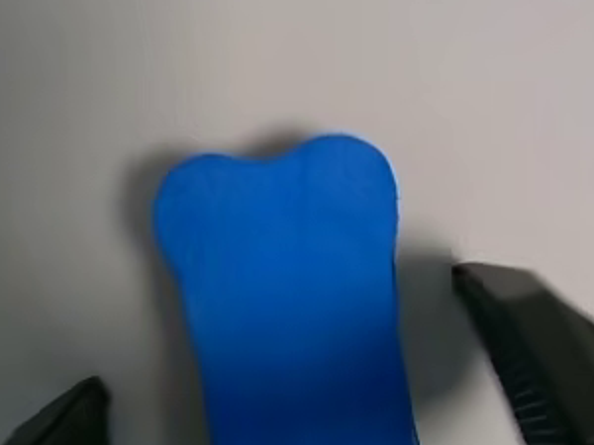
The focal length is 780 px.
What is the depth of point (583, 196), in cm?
14.3
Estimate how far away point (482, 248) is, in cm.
14.5
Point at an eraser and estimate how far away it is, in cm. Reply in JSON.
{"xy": [299, 396], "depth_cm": 12.6}
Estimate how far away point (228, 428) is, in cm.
12.8
